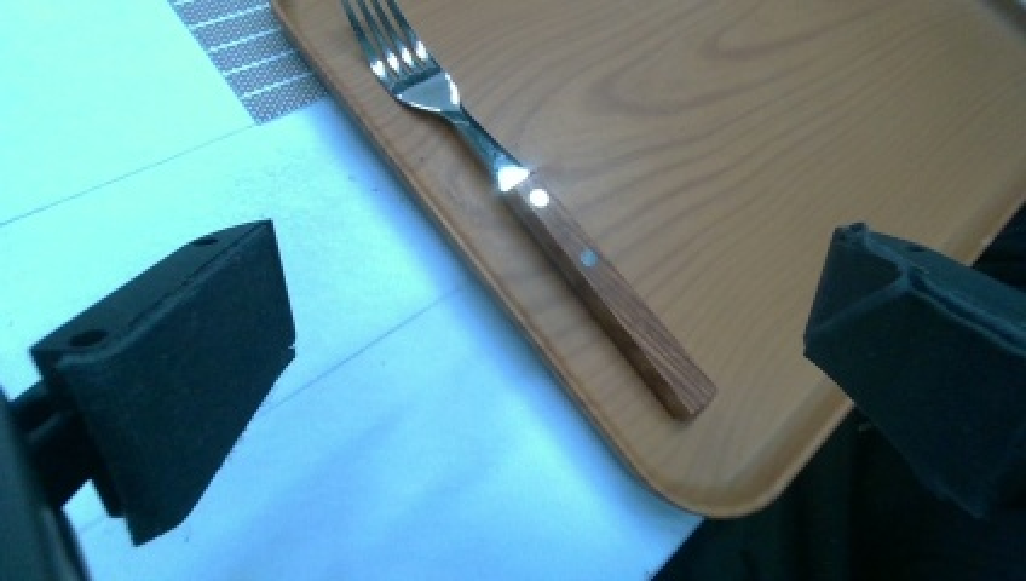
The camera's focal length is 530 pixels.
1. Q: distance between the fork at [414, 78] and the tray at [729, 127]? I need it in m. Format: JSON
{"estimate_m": 0.14}
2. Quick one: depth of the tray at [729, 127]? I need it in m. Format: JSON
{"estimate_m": 0.23}
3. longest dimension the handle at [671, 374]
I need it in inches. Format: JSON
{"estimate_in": 4}
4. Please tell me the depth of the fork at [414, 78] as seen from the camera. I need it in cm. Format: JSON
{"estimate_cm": 20}
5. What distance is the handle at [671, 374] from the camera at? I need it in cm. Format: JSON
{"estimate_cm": 18}
